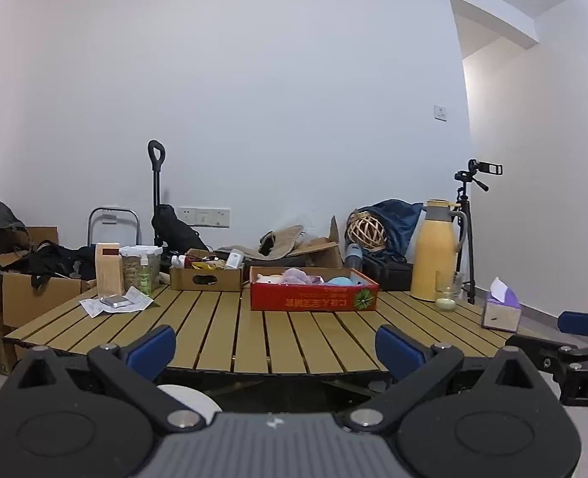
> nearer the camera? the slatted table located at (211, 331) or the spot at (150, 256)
slatted table located at (211, 331)
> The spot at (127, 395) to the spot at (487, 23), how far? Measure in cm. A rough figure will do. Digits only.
301
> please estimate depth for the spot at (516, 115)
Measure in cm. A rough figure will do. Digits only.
209
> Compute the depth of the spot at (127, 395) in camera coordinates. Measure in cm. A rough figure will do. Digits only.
6
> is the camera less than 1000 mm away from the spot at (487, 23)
no
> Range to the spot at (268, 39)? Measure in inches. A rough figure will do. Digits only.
56
